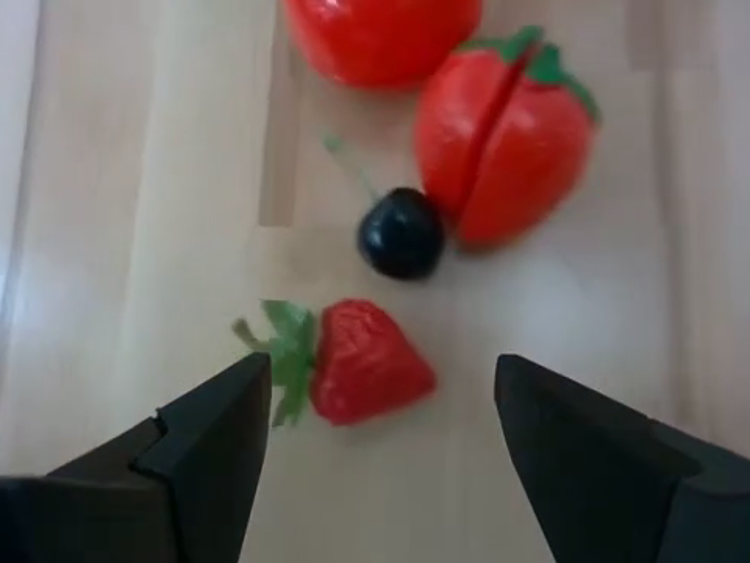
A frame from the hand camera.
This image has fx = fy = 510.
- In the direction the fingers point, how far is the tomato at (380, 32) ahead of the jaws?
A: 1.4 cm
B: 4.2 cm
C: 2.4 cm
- B
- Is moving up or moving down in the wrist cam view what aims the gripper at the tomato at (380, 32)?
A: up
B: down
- A
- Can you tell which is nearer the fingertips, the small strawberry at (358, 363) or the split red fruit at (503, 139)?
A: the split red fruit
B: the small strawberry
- B
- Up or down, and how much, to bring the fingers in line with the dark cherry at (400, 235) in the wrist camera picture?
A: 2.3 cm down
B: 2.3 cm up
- B
